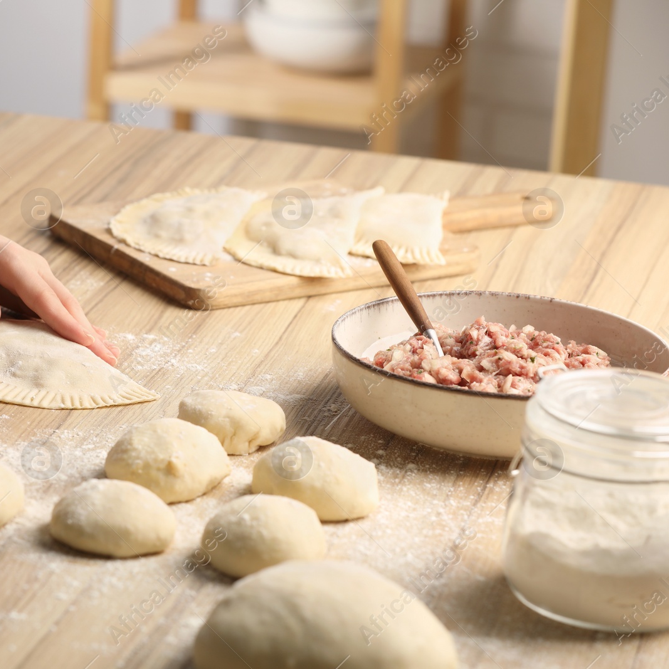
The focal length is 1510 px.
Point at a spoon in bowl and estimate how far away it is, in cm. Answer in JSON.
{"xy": [405, 291], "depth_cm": 100.8}
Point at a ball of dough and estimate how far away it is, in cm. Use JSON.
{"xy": [319, 478], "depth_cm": 88.1}
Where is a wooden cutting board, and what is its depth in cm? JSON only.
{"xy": [269, 282], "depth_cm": 114.8}
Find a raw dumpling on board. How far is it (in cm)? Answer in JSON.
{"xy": [21, 365], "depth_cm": 102.5}
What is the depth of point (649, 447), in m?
0.775
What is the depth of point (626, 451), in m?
0.777
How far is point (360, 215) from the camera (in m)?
1.262
